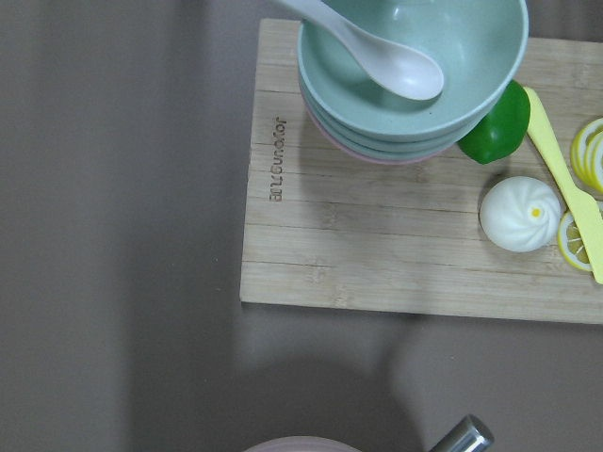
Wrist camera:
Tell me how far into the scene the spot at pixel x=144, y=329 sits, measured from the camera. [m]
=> 0.37 m
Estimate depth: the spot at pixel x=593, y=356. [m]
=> 0.37 m
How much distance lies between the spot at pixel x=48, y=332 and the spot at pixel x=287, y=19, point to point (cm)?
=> 34 cm
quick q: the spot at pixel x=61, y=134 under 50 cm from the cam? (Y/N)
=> Y
